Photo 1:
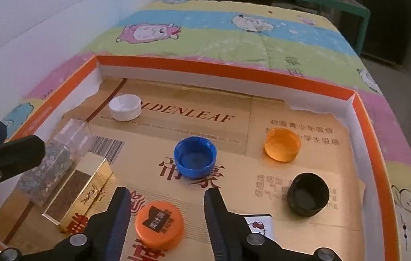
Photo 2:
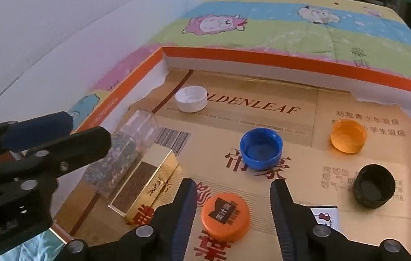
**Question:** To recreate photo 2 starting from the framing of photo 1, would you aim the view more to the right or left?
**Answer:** Left.

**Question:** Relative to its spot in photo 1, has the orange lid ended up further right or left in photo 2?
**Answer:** Right.

